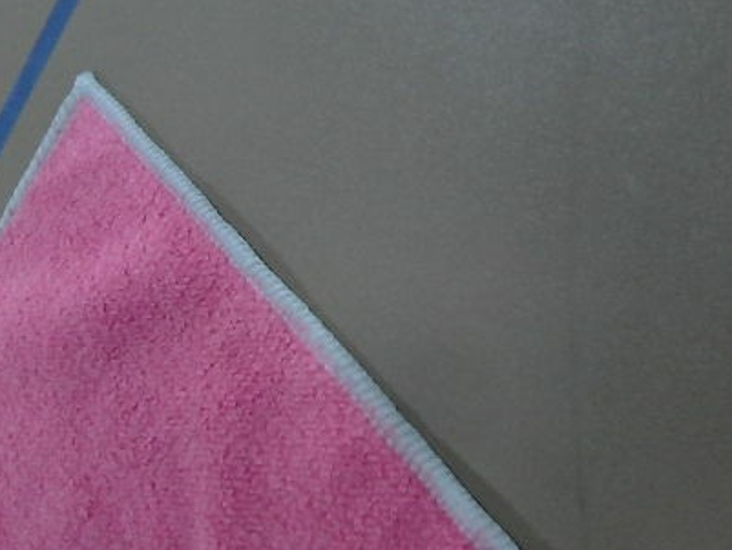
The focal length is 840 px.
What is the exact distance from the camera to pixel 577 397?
6.55 inches

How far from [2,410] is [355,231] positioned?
0.14 metres

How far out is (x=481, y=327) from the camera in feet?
0.59

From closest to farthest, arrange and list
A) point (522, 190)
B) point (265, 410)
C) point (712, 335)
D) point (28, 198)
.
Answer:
point (712, 335), point (522, 190), point (265, 410), point (28, 198)

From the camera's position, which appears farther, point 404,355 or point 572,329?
point 404,355

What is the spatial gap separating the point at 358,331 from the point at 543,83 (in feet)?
0.23

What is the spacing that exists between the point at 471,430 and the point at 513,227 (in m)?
0.04

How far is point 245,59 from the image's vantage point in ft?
0.76

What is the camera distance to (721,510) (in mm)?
148

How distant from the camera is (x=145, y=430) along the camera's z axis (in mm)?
232

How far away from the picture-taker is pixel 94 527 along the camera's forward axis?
0.784 ft

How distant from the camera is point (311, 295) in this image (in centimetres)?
20.9

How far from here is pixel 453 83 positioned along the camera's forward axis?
0.19 m

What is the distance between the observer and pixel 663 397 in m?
0.16

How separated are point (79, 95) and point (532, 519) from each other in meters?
0.19

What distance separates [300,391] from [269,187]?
5.5 centimetres

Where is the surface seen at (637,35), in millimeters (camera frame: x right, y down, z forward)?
(55, -49, 168)

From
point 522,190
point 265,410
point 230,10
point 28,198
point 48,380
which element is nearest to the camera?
point 522,190

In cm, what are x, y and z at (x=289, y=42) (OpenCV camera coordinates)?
(-2.0, -6.1, 22.4)

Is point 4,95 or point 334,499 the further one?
point 4,95

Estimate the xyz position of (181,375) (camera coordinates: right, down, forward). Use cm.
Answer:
(-4.9, 2.7, 22.8)

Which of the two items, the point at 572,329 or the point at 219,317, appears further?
the point at 219,317

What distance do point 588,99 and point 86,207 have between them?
159 mm
